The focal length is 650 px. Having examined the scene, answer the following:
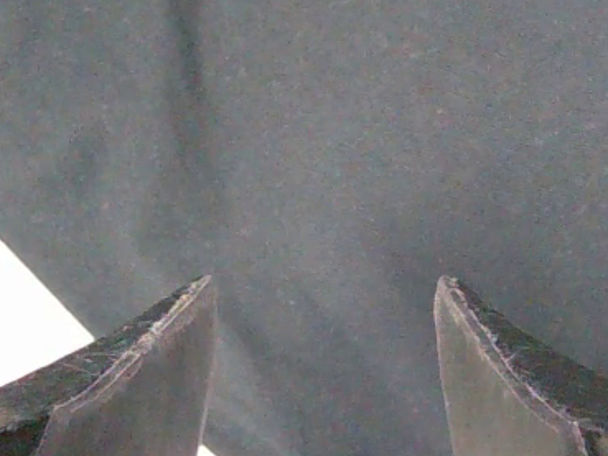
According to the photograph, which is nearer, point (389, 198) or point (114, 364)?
point (114, 364)

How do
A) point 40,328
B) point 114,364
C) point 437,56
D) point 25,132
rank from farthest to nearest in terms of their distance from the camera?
point 40,328 > point 25,132 > point 437,56 > point 114,364

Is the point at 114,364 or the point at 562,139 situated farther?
the point at 562,139

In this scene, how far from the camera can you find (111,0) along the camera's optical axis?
22.4 centimetres

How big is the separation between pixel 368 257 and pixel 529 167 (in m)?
0.066

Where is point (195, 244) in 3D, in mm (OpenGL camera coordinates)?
(-40, -6, -244)

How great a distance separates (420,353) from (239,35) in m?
0.133

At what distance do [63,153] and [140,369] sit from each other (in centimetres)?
16.1

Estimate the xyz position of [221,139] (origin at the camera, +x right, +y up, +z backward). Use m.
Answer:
(-0.029, 0.032, -0.233)

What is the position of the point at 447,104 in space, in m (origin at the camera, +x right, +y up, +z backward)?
(0.050, 0.043, -0.220)

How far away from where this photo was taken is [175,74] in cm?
22.9

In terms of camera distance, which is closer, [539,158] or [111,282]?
[539,158]

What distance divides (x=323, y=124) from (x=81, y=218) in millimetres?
97

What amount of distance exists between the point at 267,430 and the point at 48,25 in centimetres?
17.0

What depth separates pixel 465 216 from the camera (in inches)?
9.01

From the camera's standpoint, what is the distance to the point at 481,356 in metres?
0.095

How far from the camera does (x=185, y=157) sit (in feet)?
0.772

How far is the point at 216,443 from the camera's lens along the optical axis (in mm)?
265

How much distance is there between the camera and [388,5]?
21.5cm

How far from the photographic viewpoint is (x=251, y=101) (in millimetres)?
229

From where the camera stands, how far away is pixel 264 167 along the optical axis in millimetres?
234

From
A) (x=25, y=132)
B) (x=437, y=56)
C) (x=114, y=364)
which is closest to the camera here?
(x=114, y=364)

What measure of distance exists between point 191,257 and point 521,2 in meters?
0.147
